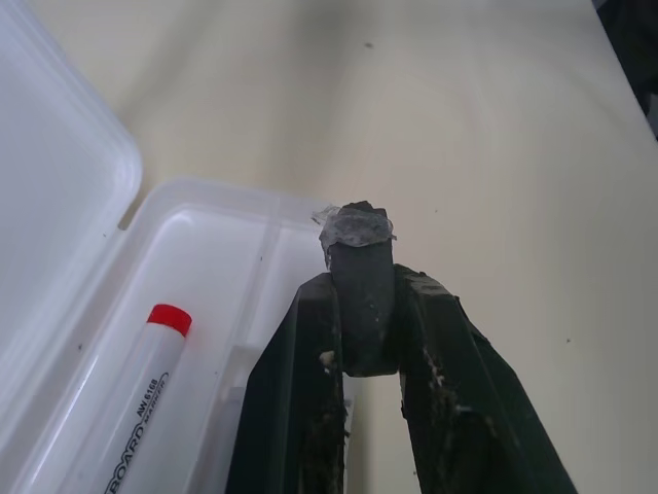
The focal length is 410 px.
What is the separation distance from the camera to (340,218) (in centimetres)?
9.0

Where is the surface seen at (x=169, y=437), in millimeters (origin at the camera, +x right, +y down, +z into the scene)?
(-54, 63, 134)

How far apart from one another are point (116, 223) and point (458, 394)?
158 mm

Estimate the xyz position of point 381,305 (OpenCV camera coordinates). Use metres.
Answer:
(0.011, 0.011, 0.082)

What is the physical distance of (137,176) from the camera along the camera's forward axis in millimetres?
181

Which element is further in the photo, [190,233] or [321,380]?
[190,233]

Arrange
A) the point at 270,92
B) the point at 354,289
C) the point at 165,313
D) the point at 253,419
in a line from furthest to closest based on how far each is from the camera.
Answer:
the point at 270,92 → the point at 165,313 → the point at 354,289 → the point at 253,419

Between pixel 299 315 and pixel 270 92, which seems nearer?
pixel 299 315

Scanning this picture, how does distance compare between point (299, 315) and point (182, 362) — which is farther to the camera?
point (182, 362)

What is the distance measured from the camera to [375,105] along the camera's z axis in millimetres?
234

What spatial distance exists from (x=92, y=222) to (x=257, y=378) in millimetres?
135

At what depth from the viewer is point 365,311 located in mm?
82

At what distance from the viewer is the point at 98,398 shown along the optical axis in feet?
0.462

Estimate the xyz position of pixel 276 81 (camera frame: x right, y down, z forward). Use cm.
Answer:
(-3.2, -9.9, 23.8)

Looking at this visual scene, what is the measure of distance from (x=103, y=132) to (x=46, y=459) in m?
0.122

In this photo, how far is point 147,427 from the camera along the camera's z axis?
131 mm

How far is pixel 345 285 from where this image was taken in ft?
0.271

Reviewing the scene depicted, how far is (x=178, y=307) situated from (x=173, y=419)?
0.136 feet

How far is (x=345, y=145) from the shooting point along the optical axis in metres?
0.214

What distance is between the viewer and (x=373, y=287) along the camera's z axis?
0.273ft

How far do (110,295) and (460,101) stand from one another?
0.212m

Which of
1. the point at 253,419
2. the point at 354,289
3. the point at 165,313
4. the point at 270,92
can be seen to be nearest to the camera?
the point at 253,419
